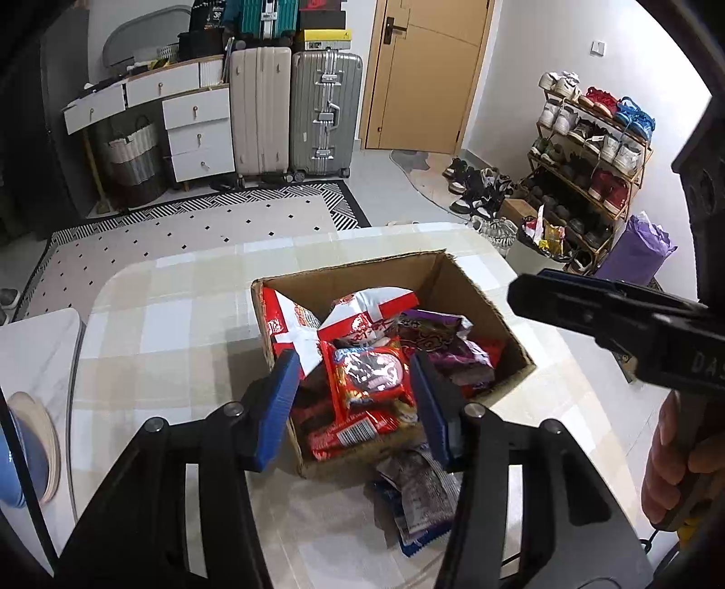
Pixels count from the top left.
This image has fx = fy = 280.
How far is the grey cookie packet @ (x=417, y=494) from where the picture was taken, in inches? ~7.2 inches
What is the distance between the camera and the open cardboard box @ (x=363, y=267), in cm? ~26.1 centimeters
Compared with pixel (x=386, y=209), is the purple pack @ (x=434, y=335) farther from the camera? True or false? false
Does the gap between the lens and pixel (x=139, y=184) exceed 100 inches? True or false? false
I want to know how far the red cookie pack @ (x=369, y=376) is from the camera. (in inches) ~7.8 inches
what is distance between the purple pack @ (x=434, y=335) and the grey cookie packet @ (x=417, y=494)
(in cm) ~14.7 centimeters
